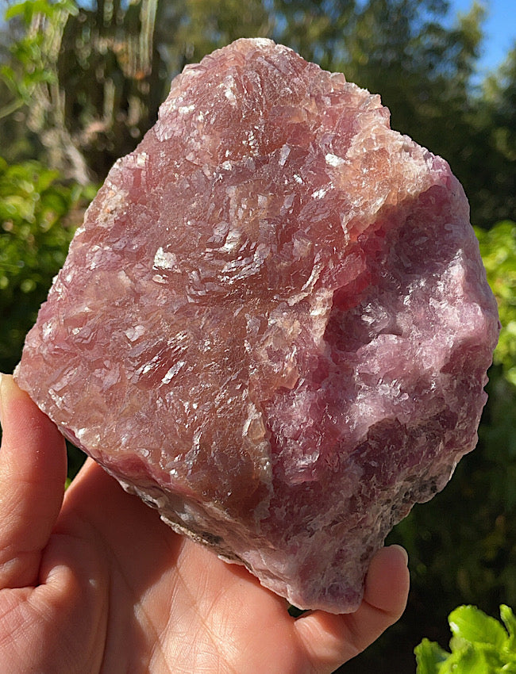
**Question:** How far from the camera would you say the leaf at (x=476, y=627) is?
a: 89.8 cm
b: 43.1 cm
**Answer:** b

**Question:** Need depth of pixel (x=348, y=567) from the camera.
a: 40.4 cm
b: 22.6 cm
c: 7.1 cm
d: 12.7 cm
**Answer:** a

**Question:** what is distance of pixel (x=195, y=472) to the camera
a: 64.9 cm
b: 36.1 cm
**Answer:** b

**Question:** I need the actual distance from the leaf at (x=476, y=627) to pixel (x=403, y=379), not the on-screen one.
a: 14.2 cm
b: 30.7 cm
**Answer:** a

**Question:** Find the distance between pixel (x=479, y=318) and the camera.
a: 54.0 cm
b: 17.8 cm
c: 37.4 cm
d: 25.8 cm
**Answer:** c

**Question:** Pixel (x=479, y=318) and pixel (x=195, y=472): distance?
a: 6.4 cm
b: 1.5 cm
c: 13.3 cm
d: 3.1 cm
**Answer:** c

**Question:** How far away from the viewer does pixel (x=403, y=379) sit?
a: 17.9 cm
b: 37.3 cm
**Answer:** b

